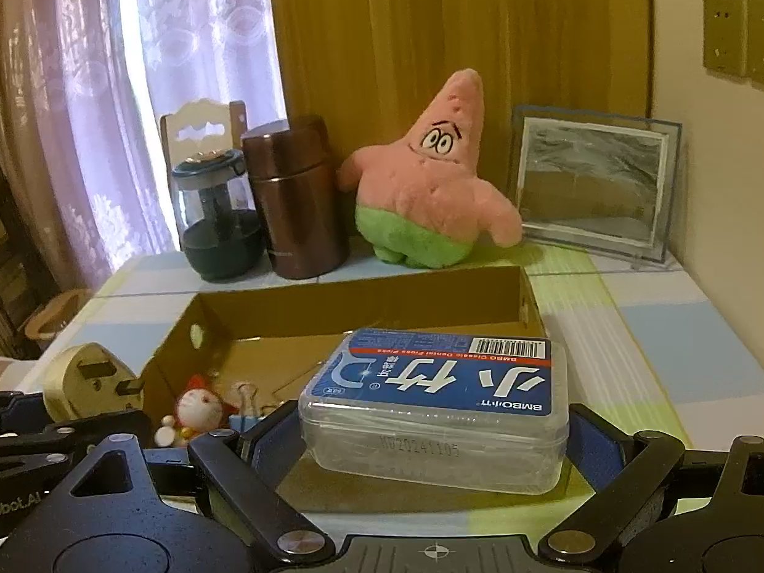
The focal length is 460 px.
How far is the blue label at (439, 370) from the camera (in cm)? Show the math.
True span ≈ 6.5 cm
Edge pixels: (327, 363), (551, 378)
Span in pixels = sqrt((551 - 327)^2 + (378 - 363)^2) = 225 px
Depth = focal length * true span / span in pixels = 460 * 6.5 / 225 = 13.3 cm
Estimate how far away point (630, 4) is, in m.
0.480
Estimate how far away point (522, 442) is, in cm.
11.1
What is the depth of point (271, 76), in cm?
130.5
